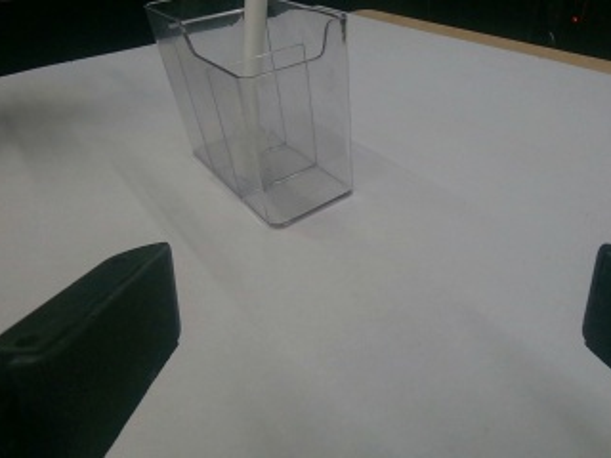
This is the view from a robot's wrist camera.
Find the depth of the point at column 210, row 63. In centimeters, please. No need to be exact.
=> 20 cm or so.
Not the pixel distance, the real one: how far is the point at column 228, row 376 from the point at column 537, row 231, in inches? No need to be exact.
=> It comes to 7 in.
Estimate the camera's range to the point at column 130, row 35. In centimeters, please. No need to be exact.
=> Maybe 59 cm.
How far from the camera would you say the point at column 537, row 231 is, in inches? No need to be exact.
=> 8 in or so.
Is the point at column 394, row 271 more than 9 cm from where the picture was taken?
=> Yes.
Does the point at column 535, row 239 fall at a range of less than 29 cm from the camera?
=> Yes.
